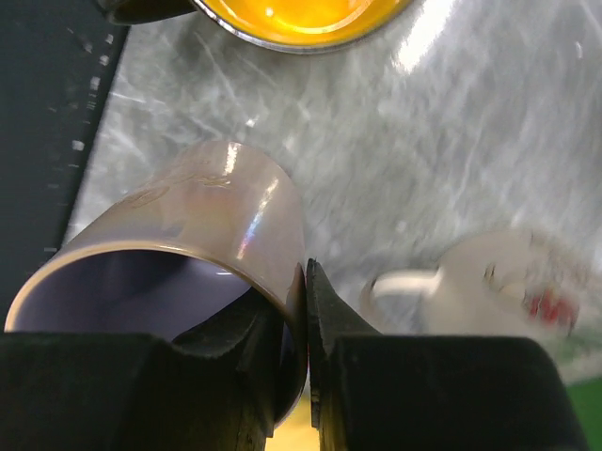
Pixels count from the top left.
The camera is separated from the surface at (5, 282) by 25.4 cm.
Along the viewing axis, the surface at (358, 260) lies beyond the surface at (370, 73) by 4.7 cm.
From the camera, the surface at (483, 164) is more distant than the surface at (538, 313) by 5.3 cm.
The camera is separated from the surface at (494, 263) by 19.4 cm.
